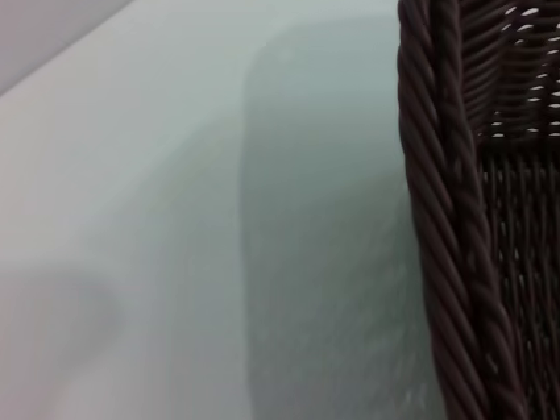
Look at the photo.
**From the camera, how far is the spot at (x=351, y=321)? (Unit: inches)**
11.7 inches

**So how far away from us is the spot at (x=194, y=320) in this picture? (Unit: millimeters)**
288 millimeters

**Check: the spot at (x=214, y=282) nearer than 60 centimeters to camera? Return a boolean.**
true

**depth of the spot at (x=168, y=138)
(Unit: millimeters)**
313 millimeters

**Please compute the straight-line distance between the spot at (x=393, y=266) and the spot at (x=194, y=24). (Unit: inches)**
5.1 inches

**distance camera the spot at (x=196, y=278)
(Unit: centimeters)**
29.4 centimeters

